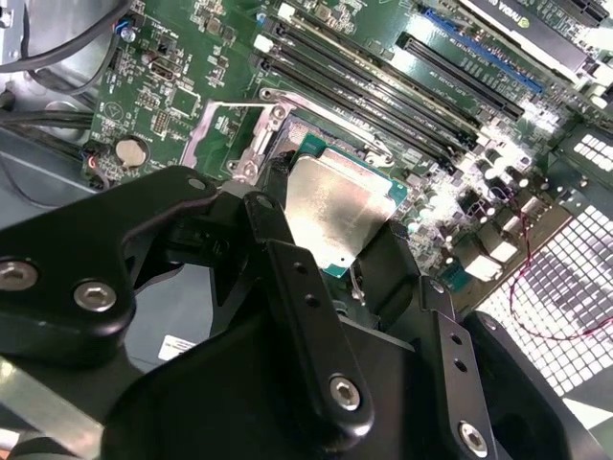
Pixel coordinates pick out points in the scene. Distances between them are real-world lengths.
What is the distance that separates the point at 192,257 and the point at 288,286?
1.53 inches

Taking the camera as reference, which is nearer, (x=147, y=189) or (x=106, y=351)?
(x=106, y=351)

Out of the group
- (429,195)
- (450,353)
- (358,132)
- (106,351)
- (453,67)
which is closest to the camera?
(106,351)

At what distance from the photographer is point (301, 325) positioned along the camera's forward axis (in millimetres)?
72

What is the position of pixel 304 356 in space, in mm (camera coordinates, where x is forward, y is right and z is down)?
(66, 0, 23)

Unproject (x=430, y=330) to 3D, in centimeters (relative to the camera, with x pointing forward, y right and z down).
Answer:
(9.7, 3.2, 2.6)

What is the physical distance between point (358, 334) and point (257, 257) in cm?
3.1

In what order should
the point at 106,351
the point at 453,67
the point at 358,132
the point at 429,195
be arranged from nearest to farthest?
1. the point at 106,351
2. the point at 453,67
3. the point at 358,132
4. the point at 429,195

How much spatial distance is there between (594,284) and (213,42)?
0.267 m

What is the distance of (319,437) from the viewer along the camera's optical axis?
0.194 feet

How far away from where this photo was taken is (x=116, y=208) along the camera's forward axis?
0.272 ft

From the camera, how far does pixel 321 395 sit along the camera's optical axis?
6.1cm

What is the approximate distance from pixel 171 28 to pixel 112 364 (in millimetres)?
217

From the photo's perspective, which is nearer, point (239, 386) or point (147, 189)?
point (239, 386)

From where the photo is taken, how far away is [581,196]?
0.813 ft

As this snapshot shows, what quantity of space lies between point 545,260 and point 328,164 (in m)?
0.196

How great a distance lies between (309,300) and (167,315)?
0.565 feet

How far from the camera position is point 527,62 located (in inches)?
6.58

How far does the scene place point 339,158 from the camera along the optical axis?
146 mm

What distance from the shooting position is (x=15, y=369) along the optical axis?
56 millimetres

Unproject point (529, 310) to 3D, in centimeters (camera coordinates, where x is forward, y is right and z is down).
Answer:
(25.0, 14.9, 5.5)

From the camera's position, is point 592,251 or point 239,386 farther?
point 592,251

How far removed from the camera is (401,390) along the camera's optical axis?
0.080 meters
